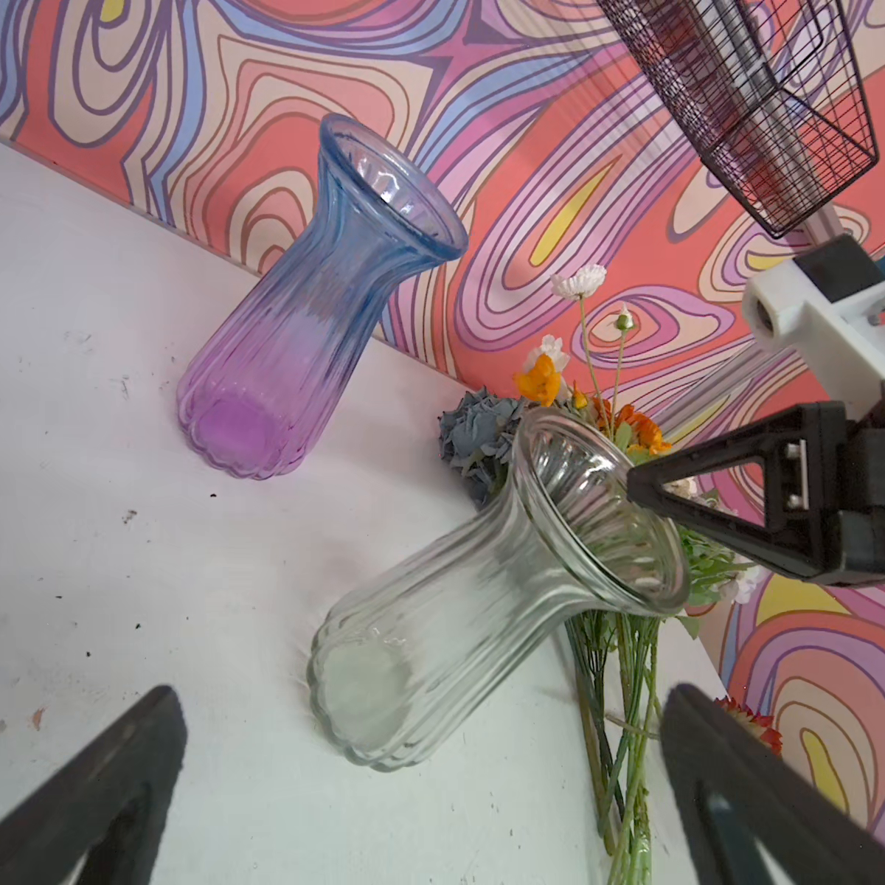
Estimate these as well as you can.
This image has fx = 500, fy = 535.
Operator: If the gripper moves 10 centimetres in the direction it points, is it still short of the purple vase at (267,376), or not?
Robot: Yes.
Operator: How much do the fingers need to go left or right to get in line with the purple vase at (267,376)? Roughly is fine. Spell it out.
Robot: Ten centimetres left.
